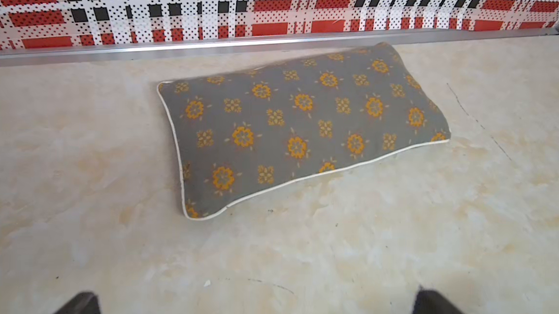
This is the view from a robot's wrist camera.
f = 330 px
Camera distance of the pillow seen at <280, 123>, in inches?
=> 14.8
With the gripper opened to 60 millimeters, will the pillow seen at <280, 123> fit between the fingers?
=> no
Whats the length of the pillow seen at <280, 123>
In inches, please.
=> 13.3
